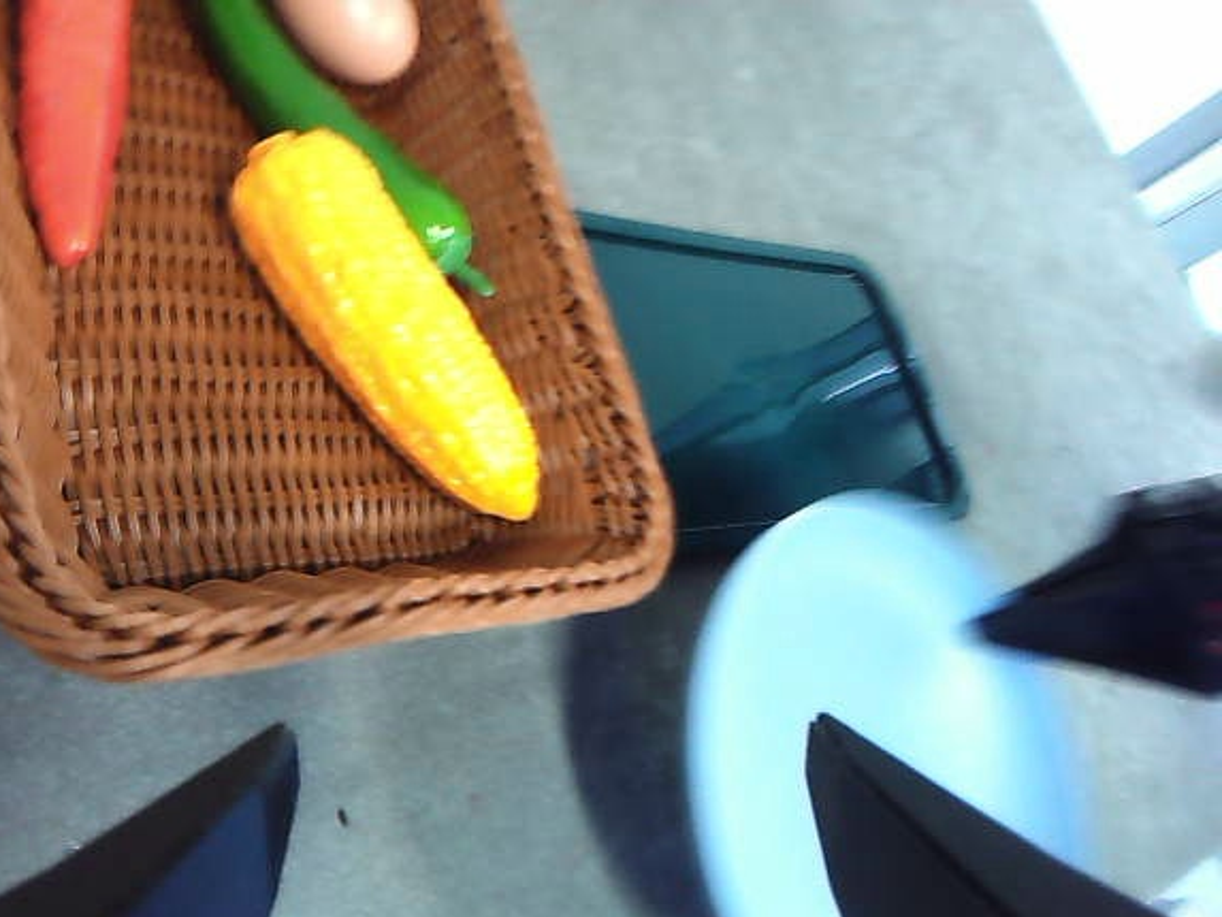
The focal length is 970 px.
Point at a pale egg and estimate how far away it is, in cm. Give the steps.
Location: (350, 33)
Edge pixels: (299, 42), (419, 42)
Size in pixels = 419 − 299 = 120 px
Real size ≈ 4.5 cm
Depth = focal length × real size ÷ size in pixels = 970 × 4.5 ÷ 120 = 36.4 cm
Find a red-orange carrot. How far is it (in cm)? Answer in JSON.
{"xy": [73, 109], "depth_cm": 27.7}
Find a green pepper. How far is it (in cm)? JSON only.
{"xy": [316, 109], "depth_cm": 33.4}
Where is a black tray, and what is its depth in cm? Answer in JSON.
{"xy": [753, 363], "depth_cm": 47.8}
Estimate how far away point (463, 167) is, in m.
0.368
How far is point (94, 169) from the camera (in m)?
0.281
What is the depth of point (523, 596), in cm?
27.2
